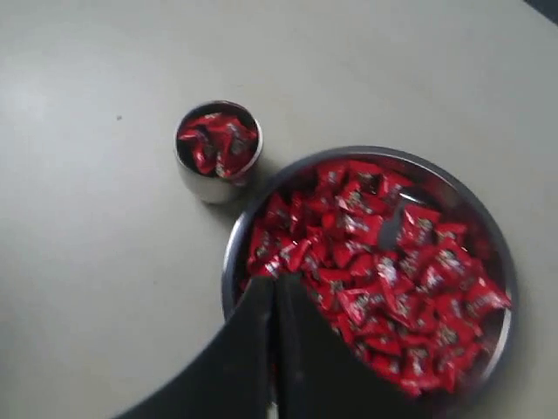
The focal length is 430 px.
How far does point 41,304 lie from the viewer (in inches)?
13.92

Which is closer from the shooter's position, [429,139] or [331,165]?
[331,165]

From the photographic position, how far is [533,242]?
1.288ft

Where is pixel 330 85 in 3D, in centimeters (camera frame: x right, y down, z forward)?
(5.2, -10.3, 42.7)

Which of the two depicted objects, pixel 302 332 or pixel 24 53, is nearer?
pixel 302 332

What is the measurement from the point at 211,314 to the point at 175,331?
0.031m

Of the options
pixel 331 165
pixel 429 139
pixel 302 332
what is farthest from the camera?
pixel 429 139

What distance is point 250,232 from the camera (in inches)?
13.60

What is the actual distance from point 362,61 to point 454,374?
0.294 meters

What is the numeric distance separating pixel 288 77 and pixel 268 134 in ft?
0.215

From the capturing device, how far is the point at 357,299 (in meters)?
0.340

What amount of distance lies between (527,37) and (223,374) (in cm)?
50.9

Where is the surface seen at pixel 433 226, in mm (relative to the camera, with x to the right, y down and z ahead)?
(134, 31, 372)

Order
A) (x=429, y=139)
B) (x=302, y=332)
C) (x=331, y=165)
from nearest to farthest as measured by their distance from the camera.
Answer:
1. (x=302, y=332)
2. (x=331, y=165)
3. (x=429, y=139)

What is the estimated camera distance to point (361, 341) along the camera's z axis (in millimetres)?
337

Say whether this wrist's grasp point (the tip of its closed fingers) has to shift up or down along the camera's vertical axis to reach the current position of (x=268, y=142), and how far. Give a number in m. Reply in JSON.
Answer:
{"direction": "up", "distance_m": 0.077}

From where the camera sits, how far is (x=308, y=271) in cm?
35.4

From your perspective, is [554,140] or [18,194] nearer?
[18,194]

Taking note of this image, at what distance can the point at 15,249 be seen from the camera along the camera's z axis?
366 millimetres

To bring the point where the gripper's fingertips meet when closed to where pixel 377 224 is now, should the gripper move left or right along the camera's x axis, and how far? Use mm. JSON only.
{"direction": "right", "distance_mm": 84}

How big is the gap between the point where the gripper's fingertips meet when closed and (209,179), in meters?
0.203

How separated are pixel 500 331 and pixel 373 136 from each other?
196mm

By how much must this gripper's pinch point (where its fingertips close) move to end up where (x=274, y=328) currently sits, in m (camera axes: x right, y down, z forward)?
(0.000, -0.001, -0.025)

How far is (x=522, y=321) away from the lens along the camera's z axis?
372mm

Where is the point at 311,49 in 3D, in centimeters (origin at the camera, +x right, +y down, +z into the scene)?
(3.4, -14.3, 43.8)

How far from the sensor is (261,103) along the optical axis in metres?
0.418

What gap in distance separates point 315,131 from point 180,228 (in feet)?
0.507
